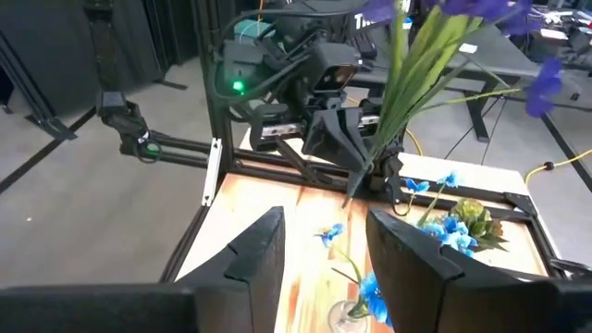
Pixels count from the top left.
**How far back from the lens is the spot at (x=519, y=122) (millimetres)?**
2496 mm

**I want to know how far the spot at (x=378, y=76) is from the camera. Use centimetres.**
101.0 cm

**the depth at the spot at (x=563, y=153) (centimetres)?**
224.4 cm

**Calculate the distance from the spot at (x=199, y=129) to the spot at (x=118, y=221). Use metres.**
0.829 m

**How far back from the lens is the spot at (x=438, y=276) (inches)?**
2.4 in

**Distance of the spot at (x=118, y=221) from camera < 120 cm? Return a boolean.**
false

